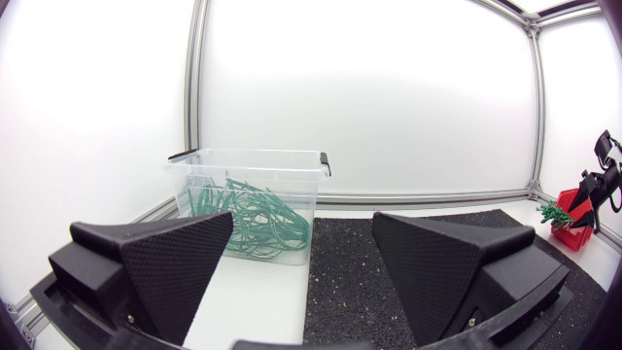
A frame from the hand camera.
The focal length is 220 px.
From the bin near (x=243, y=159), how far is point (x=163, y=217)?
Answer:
Approximately 9.7 inches.
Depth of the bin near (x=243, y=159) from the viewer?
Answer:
Roughly 18.8 inches.
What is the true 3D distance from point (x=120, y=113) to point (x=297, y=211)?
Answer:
16.0 inches
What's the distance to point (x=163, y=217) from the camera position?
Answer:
Somewhere near 17.3 inches.
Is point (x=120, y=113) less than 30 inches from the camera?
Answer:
yes
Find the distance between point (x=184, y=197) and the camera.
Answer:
I'd estimate 13.4 inches.
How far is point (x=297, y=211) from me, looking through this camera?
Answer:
Roughly 12.6 inches.
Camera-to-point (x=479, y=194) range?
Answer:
Roughly 22.2 inches.
